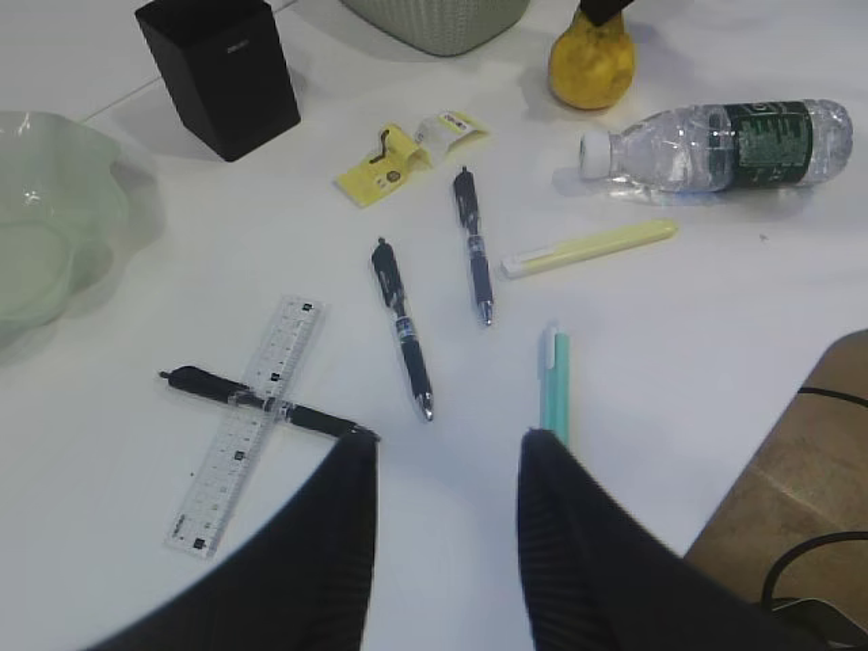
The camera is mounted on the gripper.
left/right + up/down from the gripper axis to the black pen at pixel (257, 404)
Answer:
The gripper should go 11.1 centimetres left and 12.8 centimetres down.
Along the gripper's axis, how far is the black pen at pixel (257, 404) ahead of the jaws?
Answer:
Estimated 25.1 centimetres.
